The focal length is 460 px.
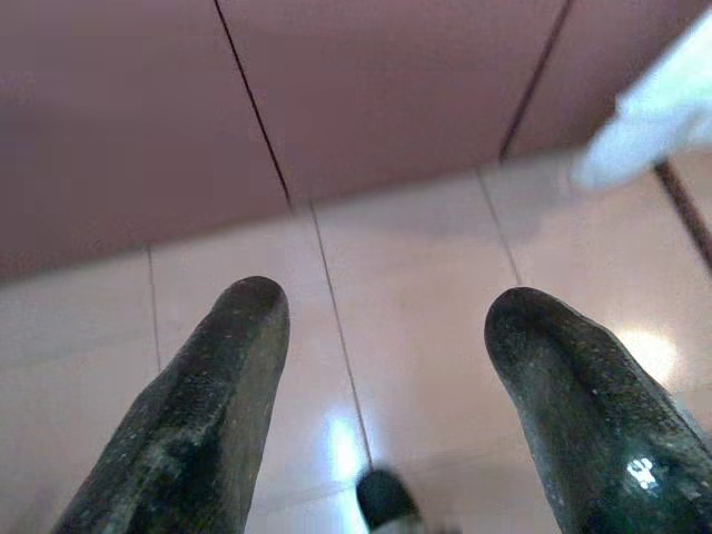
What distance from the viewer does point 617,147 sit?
0.673 meters

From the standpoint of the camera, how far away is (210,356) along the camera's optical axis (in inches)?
2.70

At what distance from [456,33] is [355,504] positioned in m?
0.620

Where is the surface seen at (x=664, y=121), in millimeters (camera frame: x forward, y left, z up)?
(580, -405, 187)

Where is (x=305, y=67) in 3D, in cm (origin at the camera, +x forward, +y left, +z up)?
(47.1, 5.4, 20.9)

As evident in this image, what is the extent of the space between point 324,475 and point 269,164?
45.6 centimetres

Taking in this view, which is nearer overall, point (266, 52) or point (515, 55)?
point (266, 52)

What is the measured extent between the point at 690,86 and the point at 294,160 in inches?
19.46

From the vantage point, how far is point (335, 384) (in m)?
0.693

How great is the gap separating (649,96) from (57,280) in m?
0.983

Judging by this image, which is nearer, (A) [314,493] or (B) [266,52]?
(B) [266,52]

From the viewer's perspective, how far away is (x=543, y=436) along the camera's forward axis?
80mm

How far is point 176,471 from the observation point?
5.4cm

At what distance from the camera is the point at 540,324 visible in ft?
0.268

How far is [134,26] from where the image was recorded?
0.389 meters

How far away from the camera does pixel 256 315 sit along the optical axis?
0.081m

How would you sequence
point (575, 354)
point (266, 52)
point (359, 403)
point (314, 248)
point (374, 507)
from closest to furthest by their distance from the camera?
point (575, 354), point (266, 52), point (374, 507), point (359, 403), point (314, 248)
